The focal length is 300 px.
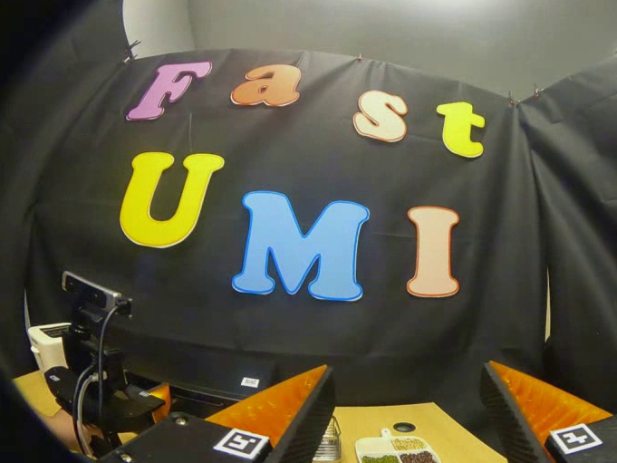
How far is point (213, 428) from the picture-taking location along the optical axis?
0.253 ft

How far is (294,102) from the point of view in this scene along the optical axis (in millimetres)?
895

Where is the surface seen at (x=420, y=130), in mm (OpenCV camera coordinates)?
(360, -400, 893)

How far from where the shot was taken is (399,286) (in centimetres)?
74.8

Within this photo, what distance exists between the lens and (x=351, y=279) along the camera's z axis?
2.472 ft

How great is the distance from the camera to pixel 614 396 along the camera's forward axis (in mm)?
307

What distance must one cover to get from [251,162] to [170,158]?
0.278m

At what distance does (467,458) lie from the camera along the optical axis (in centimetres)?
33.0

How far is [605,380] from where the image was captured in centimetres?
35.9

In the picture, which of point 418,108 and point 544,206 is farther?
point 418,108

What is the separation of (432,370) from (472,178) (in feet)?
2.343

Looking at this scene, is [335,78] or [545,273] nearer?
[545,273]

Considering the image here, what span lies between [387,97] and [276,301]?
0.844 metres

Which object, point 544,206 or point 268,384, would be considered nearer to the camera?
point 268,384

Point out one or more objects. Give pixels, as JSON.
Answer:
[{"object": "white toaster", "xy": [47, 343]}]

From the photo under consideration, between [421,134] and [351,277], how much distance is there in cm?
59.1

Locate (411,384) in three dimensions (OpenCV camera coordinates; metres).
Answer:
(0.255, 0.485, 0.670)

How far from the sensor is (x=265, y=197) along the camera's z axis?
0.810m
